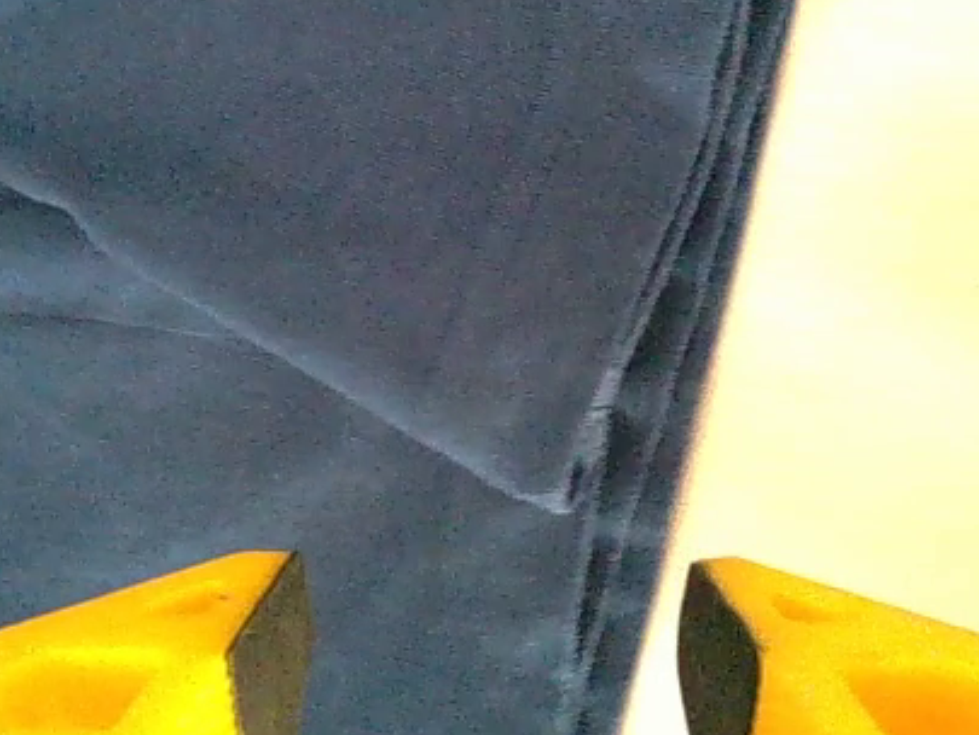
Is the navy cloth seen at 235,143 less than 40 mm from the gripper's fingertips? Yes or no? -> no
